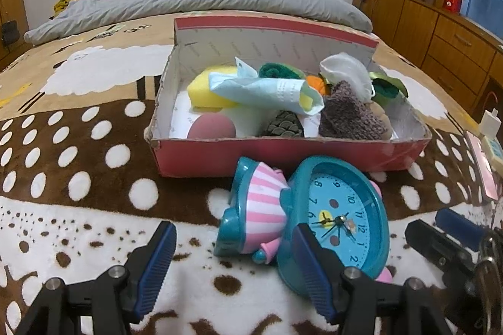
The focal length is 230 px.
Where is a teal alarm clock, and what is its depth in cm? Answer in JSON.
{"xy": [328, 195], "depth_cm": 16.4}
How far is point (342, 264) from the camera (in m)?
0.079
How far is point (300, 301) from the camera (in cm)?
12.9
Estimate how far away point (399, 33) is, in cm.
118.7
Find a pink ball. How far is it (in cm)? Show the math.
Position in the image: (209, 126)
Edges: (191, 126), (234, 125)
Span in the image = sqrt((234 - 191)^2 + (126 - 125)^2) = 43 px
True span ≈ 3.5 cm
Depth = focal length * true span / span in the image = 230 * 3.5 / 43 = 18.7 cm
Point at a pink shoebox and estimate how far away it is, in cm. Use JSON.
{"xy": [207, 41], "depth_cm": 24.9}
